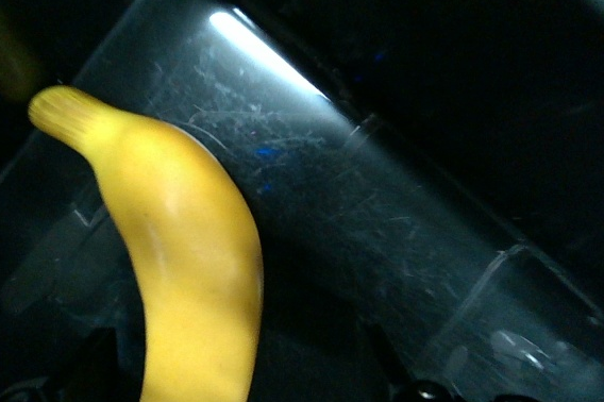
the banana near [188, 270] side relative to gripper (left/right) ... left
